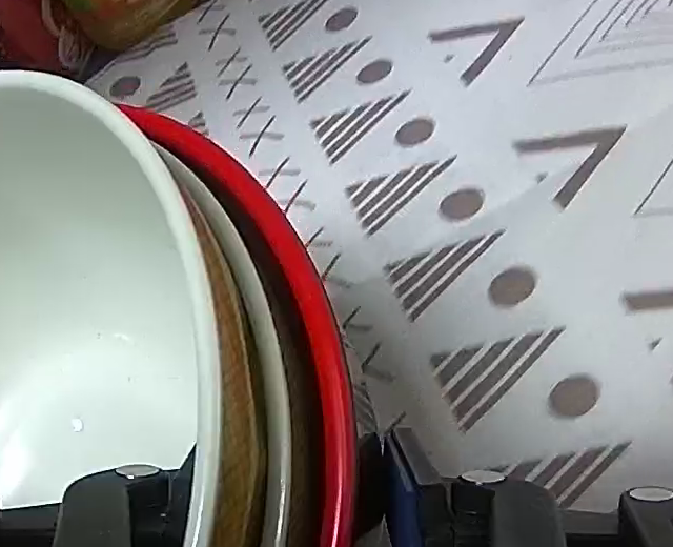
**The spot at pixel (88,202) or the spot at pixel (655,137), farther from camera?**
The spot at pixel (655,137).

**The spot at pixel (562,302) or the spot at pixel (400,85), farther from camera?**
The spot at pixel (400,85).

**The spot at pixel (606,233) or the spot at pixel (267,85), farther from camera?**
The spot at pixel (267,85).

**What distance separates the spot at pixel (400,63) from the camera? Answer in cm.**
34.6 cm.

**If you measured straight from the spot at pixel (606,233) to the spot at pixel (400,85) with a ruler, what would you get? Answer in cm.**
12.1 cm.

